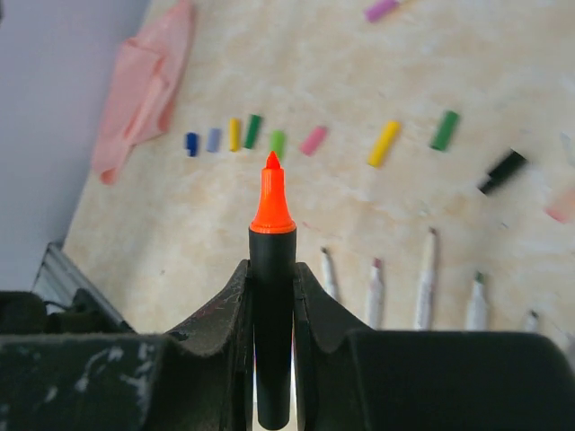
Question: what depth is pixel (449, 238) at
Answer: 26.5 centimetres

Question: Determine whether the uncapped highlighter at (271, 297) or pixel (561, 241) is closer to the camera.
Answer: The uncapped highlighter at (271, 297)

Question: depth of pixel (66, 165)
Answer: 72.7 centimetres

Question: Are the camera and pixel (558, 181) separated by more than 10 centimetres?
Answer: Yes

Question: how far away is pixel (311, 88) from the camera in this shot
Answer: 38.2 centimetres

